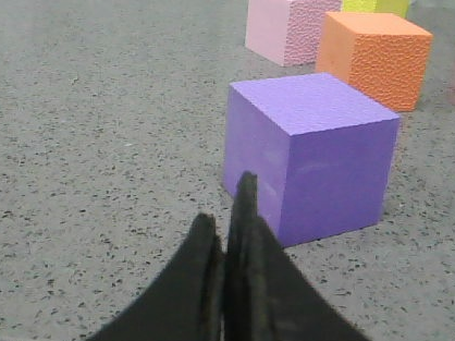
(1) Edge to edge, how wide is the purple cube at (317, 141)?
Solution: 0.082 metres
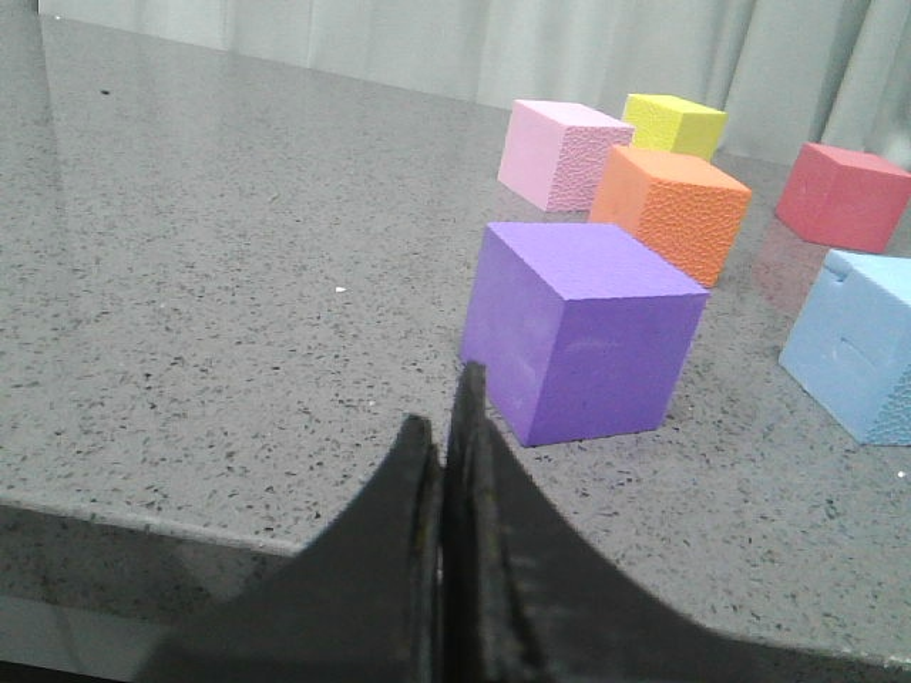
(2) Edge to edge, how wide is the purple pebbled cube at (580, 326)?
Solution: 0.081 metres
